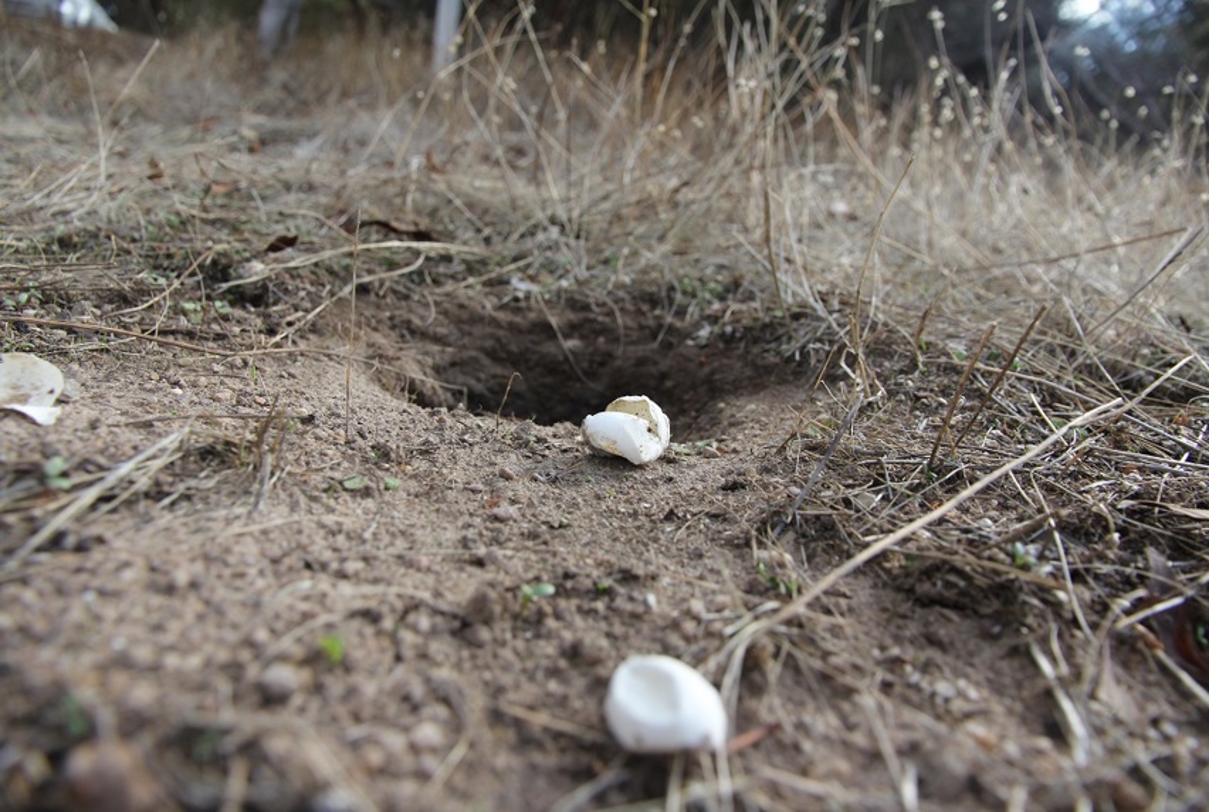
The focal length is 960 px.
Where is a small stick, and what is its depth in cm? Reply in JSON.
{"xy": [351, 337], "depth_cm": 30.9}
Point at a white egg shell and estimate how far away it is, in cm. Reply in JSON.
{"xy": [664, 707], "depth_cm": 20.6}
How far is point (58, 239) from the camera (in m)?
0.411
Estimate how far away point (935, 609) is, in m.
0.253
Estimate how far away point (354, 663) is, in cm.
21.3
